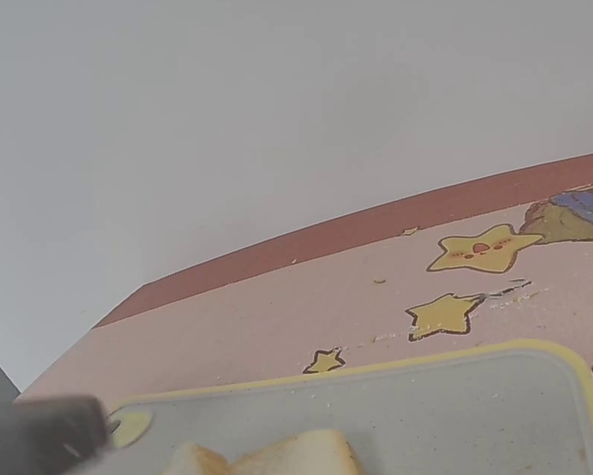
How distant is the surface at column 564, row 384 from the surface at column 205, row 322 in millimetres?
256
How much more distant than the surface at column 479, row 40 is the surface at column 178, row 10 in millimetres?
100
how far the surface at column 199, row 308 from the surface at column 178, row 10
Give it in millimetres.
302
the surface at column 91, row 83 vs the surface at column 205, row 322, which is further away
surface at column 91, row 83
Which object lies further away from the lens, the surface at column 563, row 459 or the surface at column 199, row 308?
surface at column 199, row 308
What is the distance between the camera and the surface at column 564, row 384 in millimetres?
89
Quick check: how far is the surface at column 479, row 40 from the surface at column 91, row 83 in millimetres?
440
